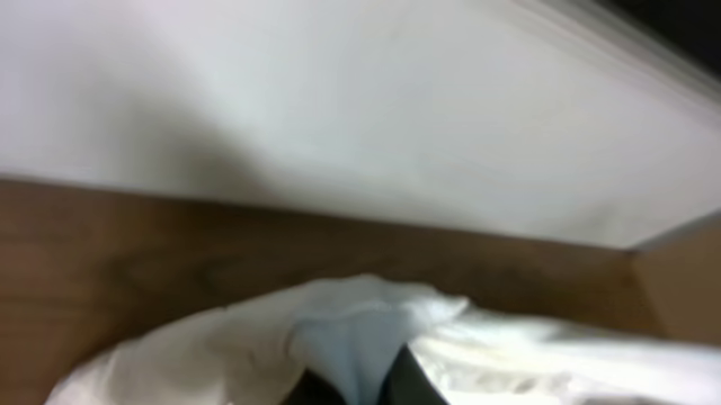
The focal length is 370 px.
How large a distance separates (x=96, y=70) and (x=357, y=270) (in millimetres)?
376

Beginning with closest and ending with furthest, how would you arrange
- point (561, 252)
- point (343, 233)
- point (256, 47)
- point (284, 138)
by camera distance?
point (256, 47) → point (284, 138) → point (343, 233) → point (561, 252)

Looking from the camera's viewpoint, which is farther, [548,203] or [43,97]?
[548,203]

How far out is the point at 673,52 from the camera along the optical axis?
0.376 metres

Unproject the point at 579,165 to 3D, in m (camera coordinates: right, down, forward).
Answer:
(0.321, -0.055, 0.541)

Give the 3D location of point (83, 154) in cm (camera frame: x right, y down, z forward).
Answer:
(-28.6, -4.9, 37.0)

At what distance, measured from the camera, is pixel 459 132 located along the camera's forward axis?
1.407ft

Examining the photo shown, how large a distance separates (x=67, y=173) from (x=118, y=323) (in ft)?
0.566

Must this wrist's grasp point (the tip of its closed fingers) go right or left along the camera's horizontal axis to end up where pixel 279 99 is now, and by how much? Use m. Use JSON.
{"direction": "left", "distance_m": 0.079}

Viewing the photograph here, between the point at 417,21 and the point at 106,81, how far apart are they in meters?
0.263

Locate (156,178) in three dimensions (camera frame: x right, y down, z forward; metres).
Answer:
(-0.238, -0.028, 0.417)

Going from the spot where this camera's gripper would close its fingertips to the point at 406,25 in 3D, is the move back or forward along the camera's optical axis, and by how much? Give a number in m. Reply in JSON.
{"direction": "forward", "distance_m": 0.206}

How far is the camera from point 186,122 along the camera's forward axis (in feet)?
1.156

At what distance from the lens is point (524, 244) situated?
749 millimetres

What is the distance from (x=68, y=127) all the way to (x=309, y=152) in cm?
22.9

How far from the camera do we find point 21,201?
378 millimetres

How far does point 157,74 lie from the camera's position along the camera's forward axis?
0.304 metres

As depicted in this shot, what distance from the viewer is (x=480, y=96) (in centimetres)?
38.3

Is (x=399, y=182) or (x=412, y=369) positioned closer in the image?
(x=412, y=369)

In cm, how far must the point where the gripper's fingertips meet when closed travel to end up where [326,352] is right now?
2.7

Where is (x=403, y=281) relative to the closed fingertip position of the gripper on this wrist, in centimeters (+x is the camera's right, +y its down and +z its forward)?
(6.2, 8.6, 46.2)

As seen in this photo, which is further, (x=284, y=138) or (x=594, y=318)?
(x=594, y=318)

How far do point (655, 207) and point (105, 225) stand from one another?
92.7cm

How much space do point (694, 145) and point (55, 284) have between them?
83.6 cm

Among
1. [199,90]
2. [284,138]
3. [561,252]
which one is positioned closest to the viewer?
[199,90]

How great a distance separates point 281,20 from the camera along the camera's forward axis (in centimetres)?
28.2

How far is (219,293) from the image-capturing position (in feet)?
1.391
